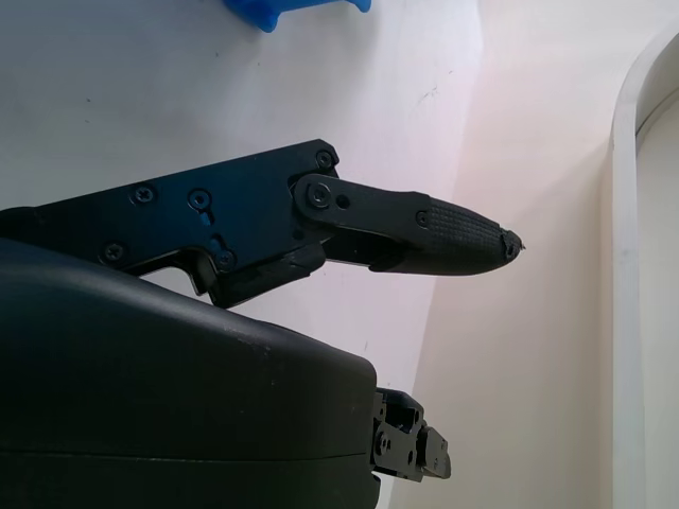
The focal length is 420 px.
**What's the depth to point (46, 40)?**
14.8cm

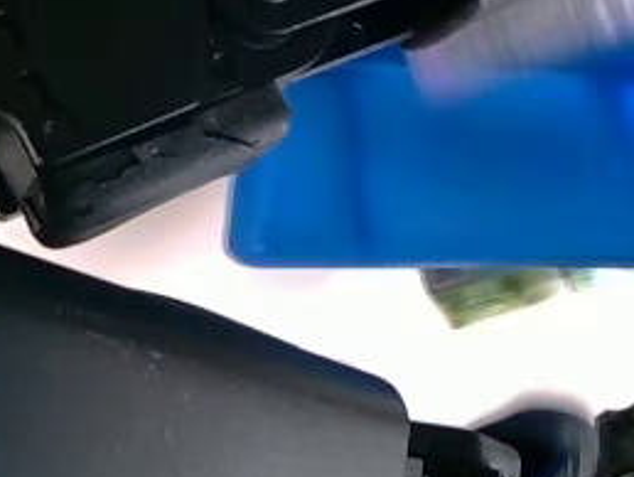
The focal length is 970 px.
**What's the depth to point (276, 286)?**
35.4cm

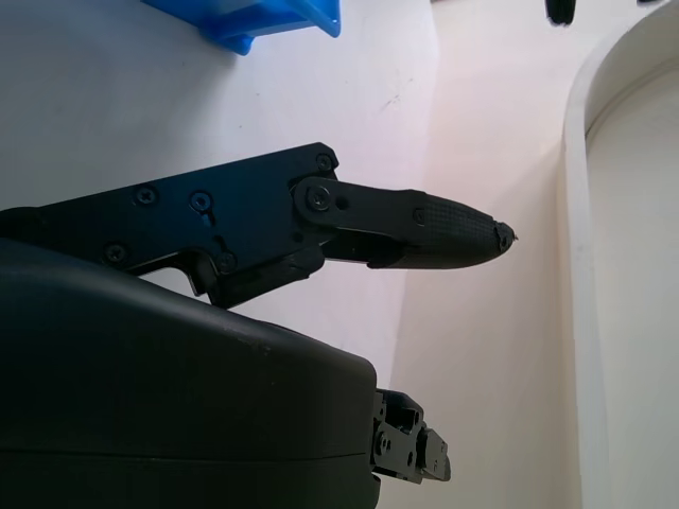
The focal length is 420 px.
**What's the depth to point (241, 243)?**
8.1cm

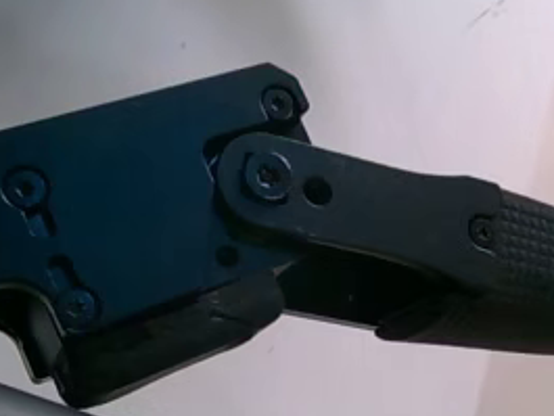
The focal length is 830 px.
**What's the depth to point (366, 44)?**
34.8cm

